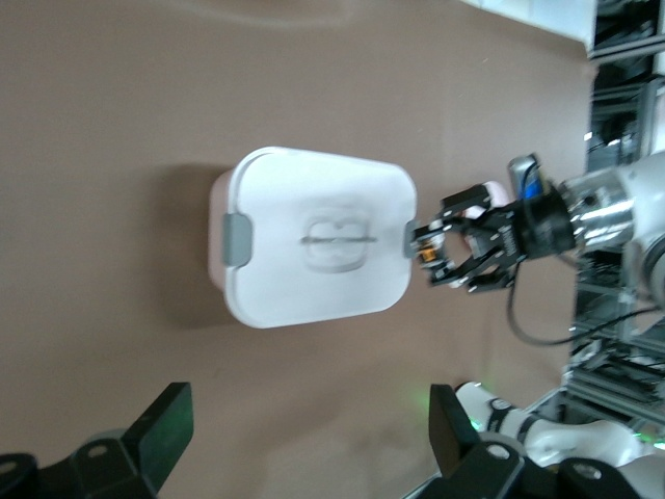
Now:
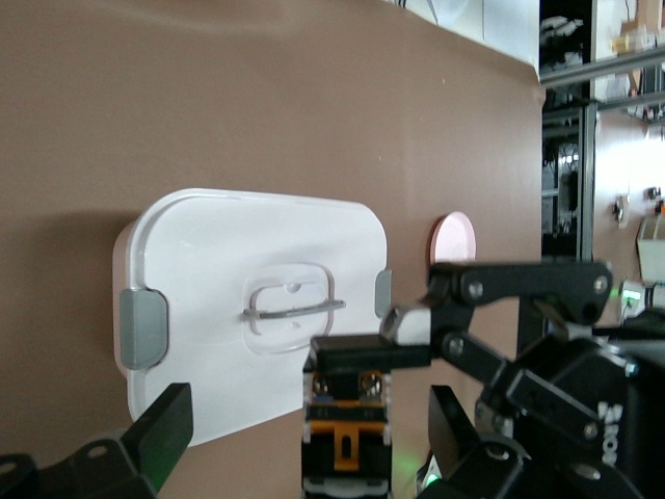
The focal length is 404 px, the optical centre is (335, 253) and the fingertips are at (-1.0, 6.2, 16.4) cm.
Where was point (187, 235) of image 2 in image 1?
[267, 179]
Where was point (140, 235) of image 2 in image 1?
[237, 176]
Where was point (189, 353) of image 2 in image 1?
[265, 261]
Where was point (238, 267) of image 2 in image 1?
[300, 206]
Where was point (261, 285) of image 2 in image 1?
[315, 220]
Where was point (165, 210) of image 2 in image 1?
[254, 160]
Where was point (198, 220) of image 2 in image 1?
[275, 169]
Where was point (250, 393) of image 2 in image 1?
[305, 297]
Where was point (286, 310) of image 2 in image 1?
[333, 239]
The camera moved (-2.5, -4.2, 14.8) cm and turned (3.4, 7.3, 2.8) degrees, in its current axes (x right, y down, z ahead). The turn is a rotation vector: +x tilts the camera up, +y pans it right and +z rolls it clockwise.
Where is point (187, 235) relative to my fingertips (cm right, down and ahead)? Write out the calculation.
In image 1: (267, 179)
Lens distortion: small
Without the rotation = (267, 179) rotated by (-3.4, -7.3, -2.8) degrees = (210, 206)
Shift in y = 206 - 235 = -29 px
Pixels from centre = 206 - 253 = -47 px
Depth = (focal length · move down - pixels from centre · move ahead) / shift = (404 · (-4.2) - (-47) · 14.8) / (-29) = (-1696.8 - (-695.6)) / (-29) = -1001.2 / (-29) = 34.5 cm
Right of the camera = (x - centre x) · depth / focal length = (187 - 335) · 34.5 / 404 = -12.6 cm
Down from the camera = (y - centre y) · depth / focal length = (235 - 253) · 34.5 / 404 = -1.5 cm
Offset = (right, down, depth) - fingertips = (-12.6, -1.5, 34.5) - (-1.0, 6.2, 16.4) = (-11.6, -7.7, 18.1) cm
Between the fingers? no
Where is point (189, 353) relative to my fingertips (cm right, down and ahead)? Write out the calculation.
In image 1: (265, 261)
Lens distortion: small
Without the rotation = (265, 261) rotated by (-3.4, -7.3, -2.8) degrees = (211, 291)
Shift in y = 291 - 353 = -62 px
Pixels from centre = 291 - 253 = 38 px
Depth = (focal length · move down - pixels from centre · move ahead) / shift = (404 · (-4.2) - 38 · 14.8) / (-62) = (-1696.8 - 562.4) / (-62) = -2259.2 / (-62) = 36.4 cm
Right of the camera = (x - centre x) · depth / focal length = (189 - 335) · 36.4 / 404 = -13.2 cm
Down from the camera = (y - centre y) · depth / focal length = (353 - 253) · 36.4 / 404 = 9.0 cm
Offset = (right, down, depth) - fingertips = (-13.2, 9.0, 36.4) - (-1.0, 6.2, 16.4) = (-12.2, 2.8, 20.0) cm
Between the fingers? no
